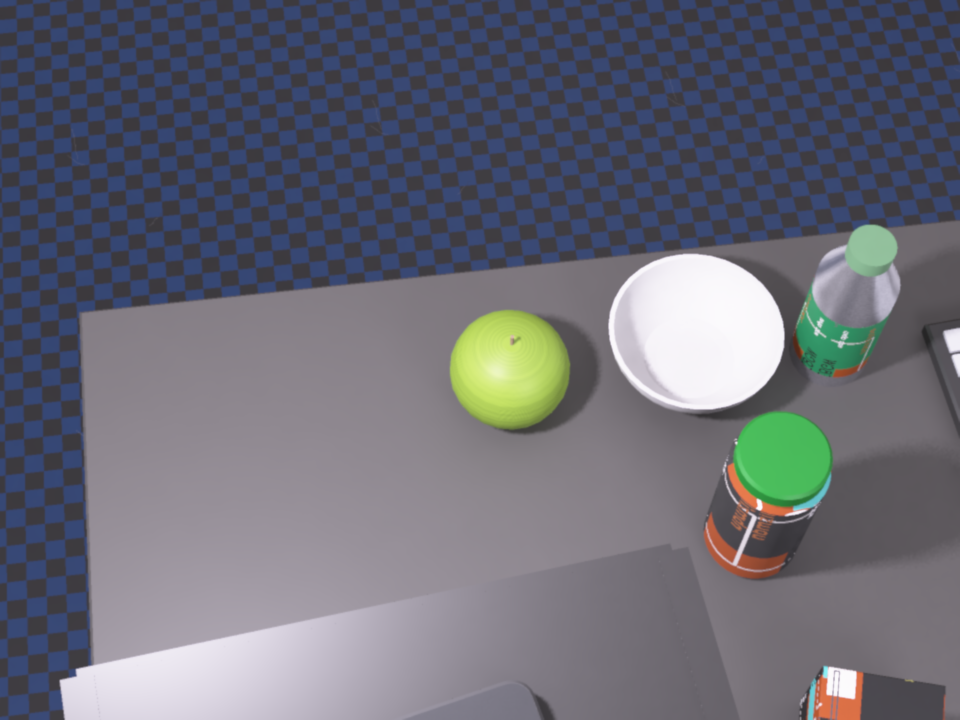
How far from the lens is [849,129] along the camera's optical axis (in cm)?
232.5

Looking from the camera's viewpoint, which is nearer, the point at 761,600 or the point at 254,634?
the point at 254,634

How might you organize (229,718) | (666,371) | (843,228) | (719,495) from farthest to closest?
1. (843,228)
2. (666,371)
3. (719,495)
4. (229,718)

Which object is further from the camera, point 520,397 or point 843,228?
point 843,228

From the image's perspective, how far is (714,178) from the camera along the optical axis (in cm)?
228.7

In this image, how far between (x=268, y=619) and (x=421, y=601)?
14.83 inches

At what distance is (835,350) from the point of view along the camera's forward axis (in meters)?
1.174

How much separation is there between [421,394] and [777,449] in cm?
27.2

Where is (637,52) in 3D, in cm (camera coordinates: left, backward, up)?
(-21.1, -237.5, 41.2)

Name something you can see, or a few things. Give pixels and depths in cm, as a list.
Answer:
- bottle [846,308]: 112.9 cm

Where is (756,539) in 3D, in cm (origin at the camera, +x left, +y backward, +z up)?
(-17.0, -109.2, -11.1)

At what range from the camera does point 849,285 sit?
1.120 meters

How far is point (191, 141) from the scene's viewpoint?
2297 mm

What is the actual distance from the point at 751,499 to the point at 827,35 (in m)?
1.469

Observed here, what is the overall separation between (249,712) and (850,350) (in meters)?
0.560

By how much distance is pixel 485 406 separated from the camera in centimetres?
115.4

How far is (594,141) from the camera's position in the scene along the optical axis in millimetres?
2309

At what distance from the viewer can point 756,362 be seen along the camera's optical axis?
1.208 metres
